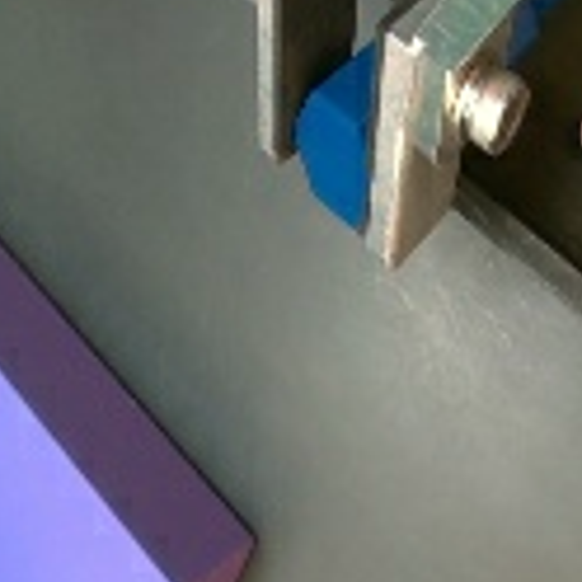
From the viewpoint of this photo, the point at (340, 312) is 10.1 inches away.
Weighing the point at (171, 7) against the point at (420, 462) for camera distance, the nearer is the point at (420, 462).
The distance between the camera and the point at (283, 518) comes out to 10.6 inches.
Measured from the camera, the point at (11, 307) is 11.4 inches away.
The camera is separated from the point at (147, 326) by 11.5 inches.
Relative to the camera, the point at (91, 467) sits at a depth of 9.7 inches.
